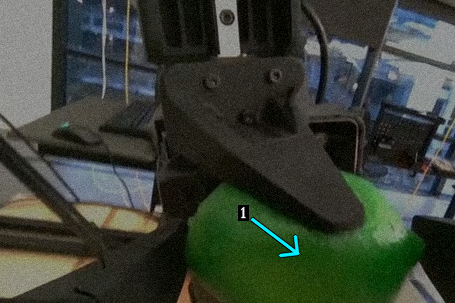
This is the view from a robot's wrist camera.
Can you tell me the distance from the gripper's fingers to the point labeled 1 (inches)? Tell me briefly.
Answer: Approximately 1 inch.
